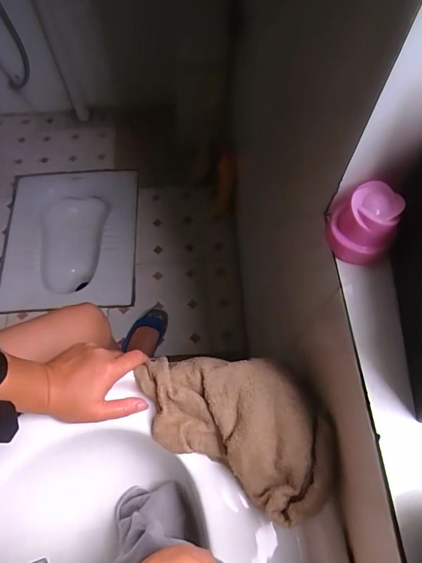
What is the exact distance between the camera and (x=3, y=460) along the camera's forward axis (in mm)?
422

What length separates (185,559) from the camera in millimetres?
328

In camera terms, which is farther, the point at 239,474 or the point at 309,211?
the point at 309,211

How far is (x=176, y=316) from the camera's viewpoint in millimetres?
1173

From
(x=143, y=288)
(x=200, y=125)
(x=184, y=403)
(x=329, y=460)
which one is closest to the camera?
(x=329, y=460)

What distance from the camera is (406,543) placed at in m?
0.265

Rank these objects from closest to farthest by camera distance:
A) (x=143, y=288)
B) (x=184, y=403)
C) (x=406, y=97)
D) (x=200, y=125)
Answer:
(x=406, y=97)
(x=184, y=403)
(x=143, y=288)
(x=200, y=125)

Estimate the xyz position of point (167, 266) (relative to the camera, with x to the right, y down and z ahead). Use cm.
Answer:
(-13.7, -4.6, 120.4)

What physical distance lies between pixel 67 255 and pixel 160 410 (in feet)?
3.440

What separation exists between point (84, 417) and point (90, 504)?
0.142m

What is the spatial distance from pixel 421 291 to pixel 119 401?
12.73 inches

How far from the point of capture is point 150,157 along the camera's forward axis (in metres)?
1.545

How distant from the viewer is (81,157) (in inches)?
53.73

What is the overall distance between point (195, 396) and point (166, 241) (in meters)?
0.874

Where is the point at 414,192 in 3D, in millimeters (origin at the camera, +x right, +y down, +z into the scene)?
(167, -73, 325)

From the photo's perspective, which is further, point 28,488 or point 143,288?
point 143,288

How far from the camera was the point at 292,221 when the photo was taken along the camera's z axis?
1211 mm

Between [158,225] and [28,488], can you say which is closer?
[28,488]

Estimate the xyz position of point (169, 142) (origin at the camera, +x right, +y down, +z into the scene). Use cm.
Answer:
(-16.0, -53.3, 148.5)

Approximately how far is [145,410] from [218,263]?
80.3cm

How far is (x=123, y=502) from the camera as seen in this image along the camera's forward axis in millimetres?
490

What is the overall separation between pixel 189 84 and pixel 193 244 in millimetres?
485

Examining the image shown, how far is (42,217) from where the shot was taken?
1350 mm
